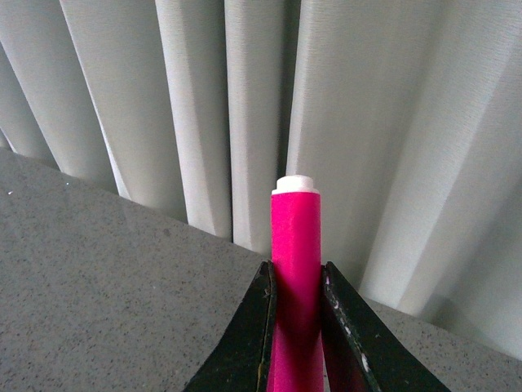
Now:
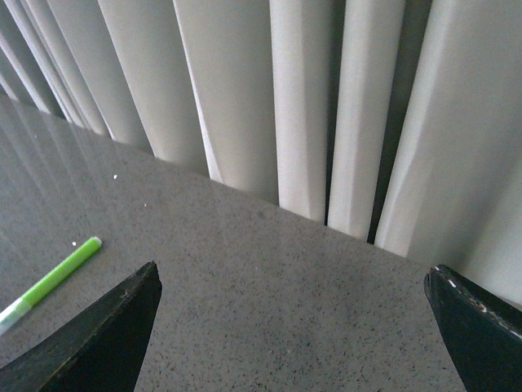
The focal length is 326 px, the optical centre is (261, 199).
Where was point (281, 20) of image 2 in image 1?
[167, 40]
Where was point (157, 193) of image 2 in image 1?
[57, 211]
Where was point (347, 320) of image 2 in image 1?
hidden
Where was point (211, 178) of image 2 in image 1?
[120, 194]
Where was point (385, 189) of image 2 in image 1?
hidden
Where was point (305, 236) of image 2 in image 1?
[210, 253]
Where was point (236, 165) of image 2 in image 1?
[143, 182]
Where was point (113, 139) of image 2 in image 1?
[14, 152]
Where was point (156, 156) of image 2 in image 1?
[61, 171]
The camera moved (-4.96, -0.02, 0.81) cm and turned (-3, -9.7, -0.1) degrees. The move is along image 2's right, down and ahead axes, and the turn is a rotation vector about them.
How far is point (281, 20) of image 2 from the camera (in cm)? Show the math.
Match in image 1: (167, 40)
Lens distortion: small
With the camera's turn undone = (167, 40) rotated by (3, 9.7, 0.1) degrees = (223, 24)
Disparity in x = 223 - 281 = -58 px
Pixels from centre = 223 - 261 = -38 px
Depth = (focal length * move right - pixels from centre * move ahead) / disparity = (326 * (-4.96) - (-38) * 0.81) / (-58) = (-1616.96 - (-30.78)) / (-58) = -1586.18 / (-58) = 27.3 cm
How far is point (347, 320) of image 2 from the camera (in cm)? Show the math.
Match in image 1: hidden, so can't triangulate
Depth ≈ 31.4 cm
